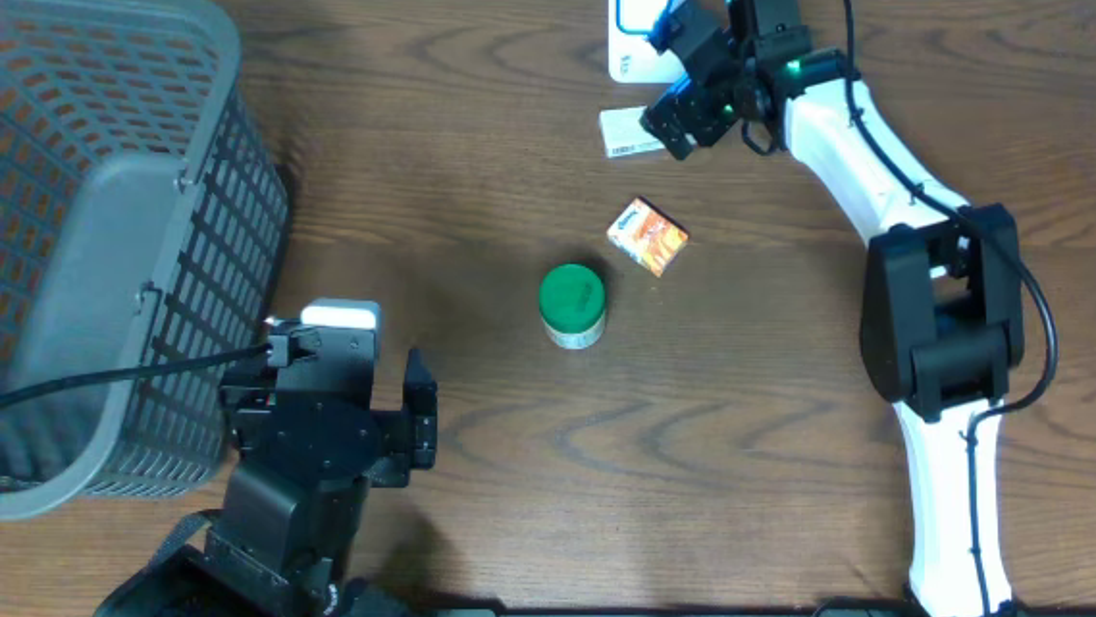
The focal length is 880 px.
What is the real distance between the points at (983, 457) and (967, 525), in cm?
5.5
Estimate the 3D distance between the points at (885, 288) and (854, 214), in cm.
9.7
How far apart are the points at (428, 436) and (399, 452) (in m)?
0.026
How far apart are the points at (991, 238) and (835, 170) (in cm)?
13.6
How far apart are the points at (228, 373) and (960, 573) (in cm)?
53.3
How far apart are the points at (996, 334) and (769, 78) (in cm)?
27.1
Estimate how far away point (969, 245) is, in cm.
59.4
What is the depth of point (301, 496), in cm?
39.9
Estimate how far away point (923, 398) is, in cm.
58.8
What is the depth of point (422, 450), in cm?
58.3
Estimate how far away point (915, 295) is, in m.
0.561
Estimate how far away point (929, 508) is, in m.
0.648
